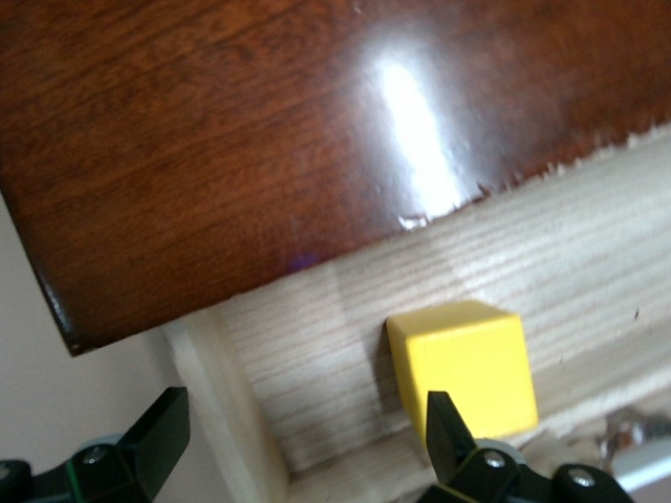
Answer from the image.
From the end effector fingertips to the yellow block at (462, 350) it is 66 mm.
